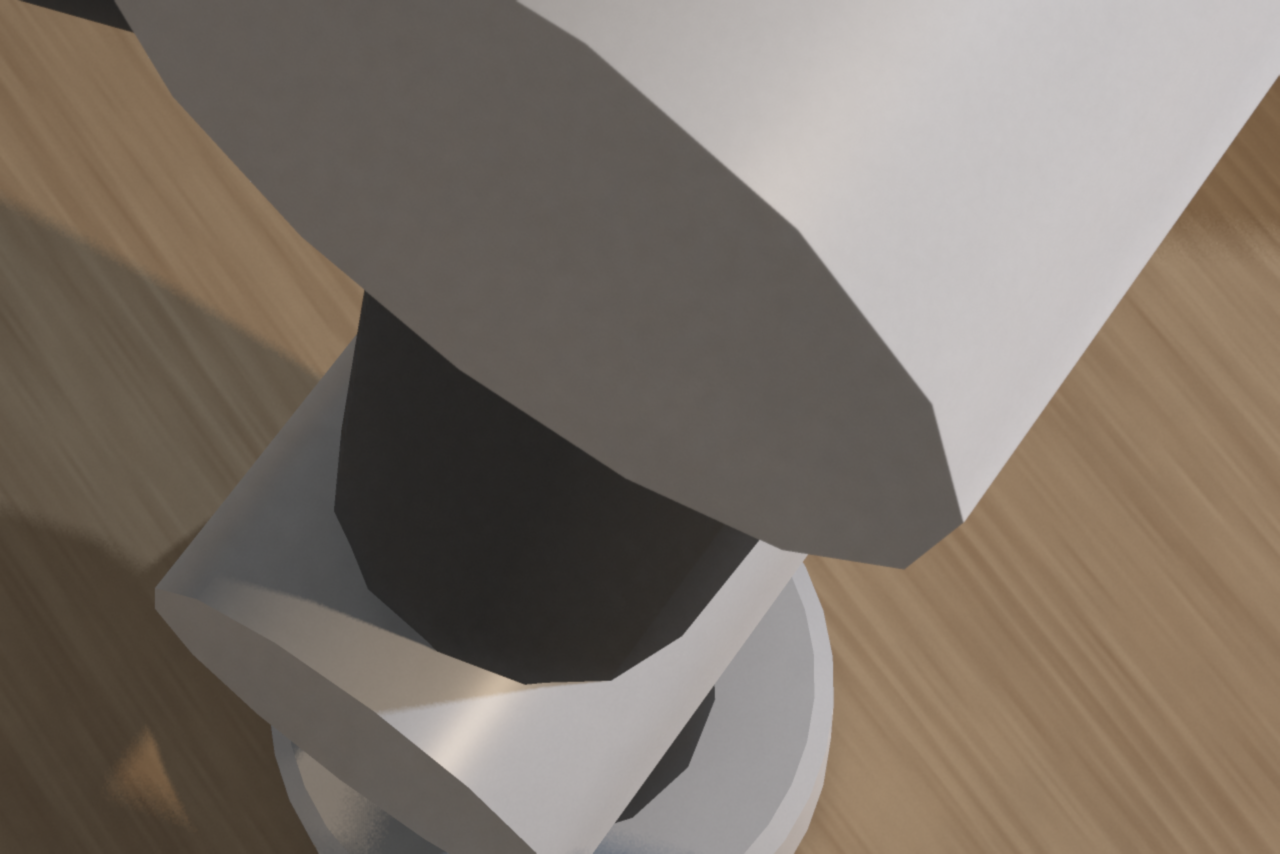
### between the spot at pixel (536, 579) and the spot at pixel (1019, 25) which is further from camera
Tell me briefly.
The spot at pixel (536, 579), I'd say.

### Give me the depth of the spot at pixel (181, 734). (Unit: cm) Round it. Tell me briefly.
Somewhere near 67 centimeters.

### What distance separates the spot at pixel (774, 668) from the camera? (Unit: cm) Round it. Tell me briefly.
63 centimeters, roughly.

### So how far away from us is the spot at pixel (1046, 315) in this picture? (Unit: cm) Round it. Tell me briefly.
It's roughly 24 centimeters from the lens.

